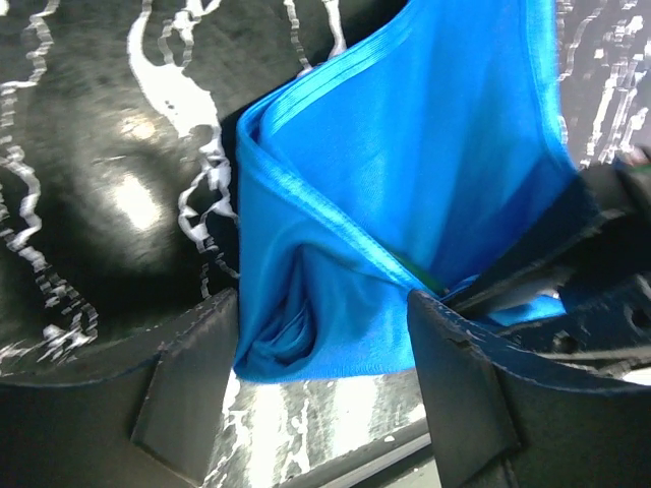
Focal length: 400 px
In this image, the depth of point (444, 354) is roughly 10.3 centimeters.
Of point (310, 467) and point (633, 127), the camera is closer to point (310, 467).
The camera sees point (400, 472) at a depth of 27.3 centimeters.
Given point (96, 360) and point (596, 32), the farther one from the lens is point (596, 32).
Point (49, 171) has a depth from the camera of 10.7 centimeters.
